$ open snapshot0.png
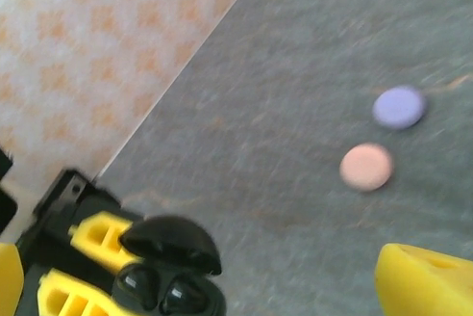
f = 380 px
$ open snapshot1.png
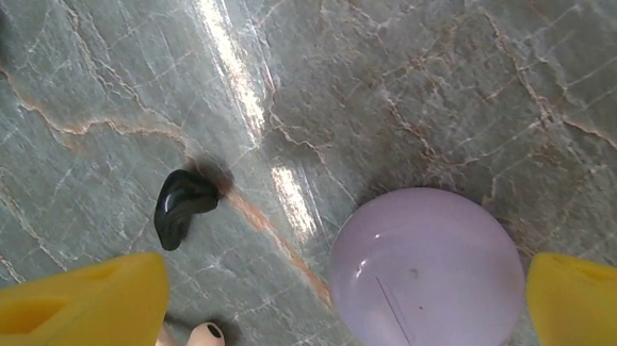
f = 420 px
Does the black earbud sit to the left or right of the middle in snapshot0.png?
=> left
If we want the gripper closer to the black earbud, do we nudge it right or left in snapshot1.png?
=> left
